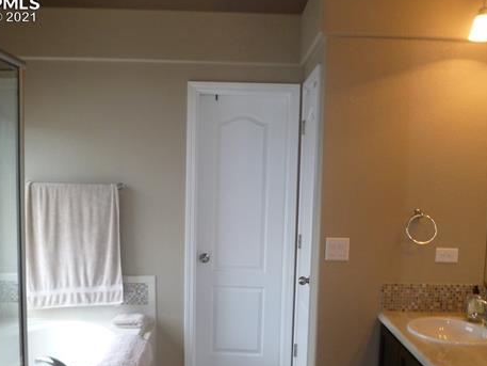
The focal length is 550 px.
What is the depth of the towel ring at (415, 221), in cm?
280.7
